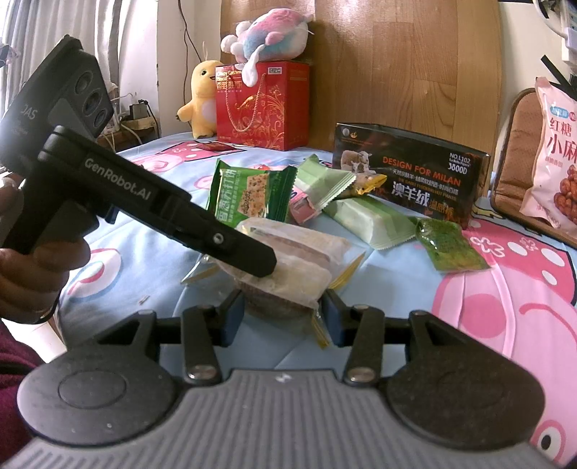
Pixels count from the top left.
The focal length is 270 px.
Could you estimate how far the red gift bag at column 263, row 105 is from the camera in millimetres?
524
Could you estimate how far the surface at column 398, row 291 is from the camera in millimetres?
171
Could you estimate how far the surface at column 340, row 394 is from the camera in millimetres?
48
